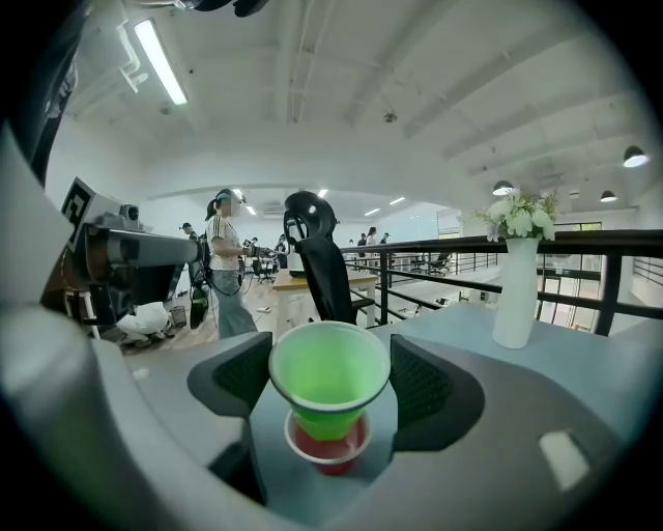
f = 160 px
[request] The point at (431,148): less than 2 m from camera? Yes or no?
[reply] no
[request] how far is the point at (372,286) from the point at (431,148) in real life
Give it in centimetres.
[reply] Roughly 417.8 cm.
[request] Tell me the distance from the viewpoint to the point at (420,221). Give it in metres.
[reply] The camera is 4.747 m from the point at (420,221).
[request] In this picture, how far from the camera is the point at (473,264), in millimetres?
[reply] I'd estimate 4025 mm.
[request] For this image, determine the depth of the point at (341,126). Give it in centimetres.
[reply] About 256.8 cm.
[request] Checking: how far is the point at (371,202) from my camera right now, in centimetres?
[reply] About 495.5 cm from the camera.
